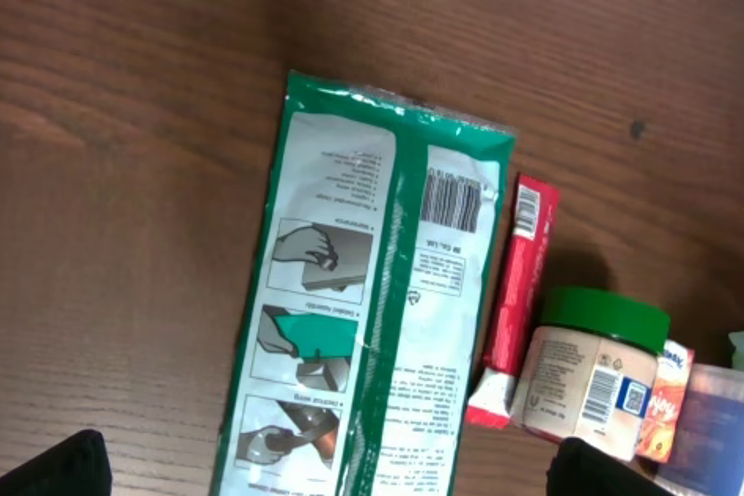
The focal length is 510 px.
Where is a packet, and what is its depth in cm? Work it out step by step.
Position in the image: (329, 490)
Endpoints: (245, 318), (469, 362)
Size in the image = √((469 − 245)² + (362 − 318)²) = 228 px
Real size ≈ 13.1 cm
Depth = focal length × real size ÷ size in the image = 510 × 13.1 ÷ 228 = 29.3 cm
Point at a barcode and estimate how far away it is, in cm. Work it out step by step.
Position in the image: (452, 191)
Endpoints: (445, 226), (457, 175)
Size in the image = √((457 − 445)² + (226 − 175)²) = 52 px
Real size ≈ 3.0 cm
Depth = focal length × real size ÷ size in the image = 510 × 3.0 ÷ 52 = 29.4 cm
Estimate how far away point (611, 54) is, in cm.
34.3
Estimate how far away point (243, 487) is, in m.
0.261
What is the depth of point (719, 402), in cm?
29.3
